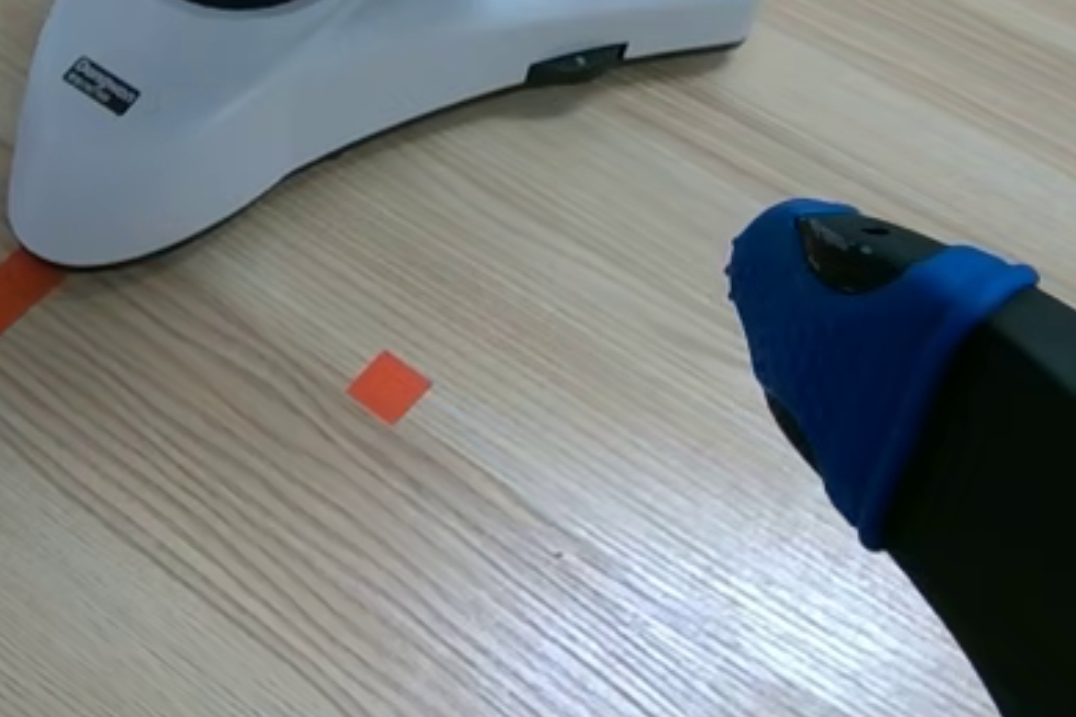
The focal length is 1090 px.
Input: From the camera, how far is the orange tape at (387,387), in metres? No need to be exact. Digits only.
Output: 0.33
